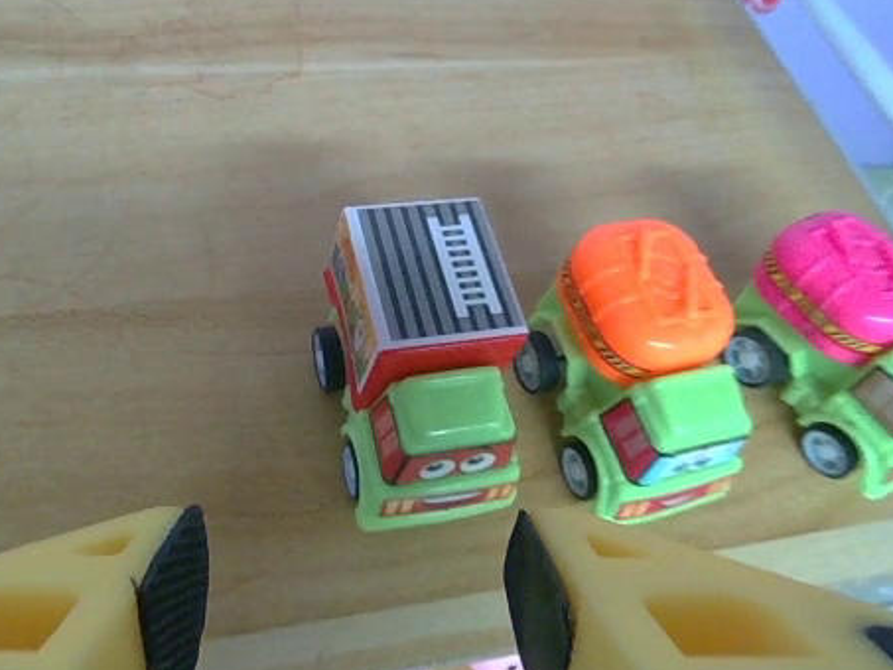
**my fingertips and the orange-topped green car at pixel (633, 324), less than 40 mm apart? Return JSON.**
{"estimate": false}

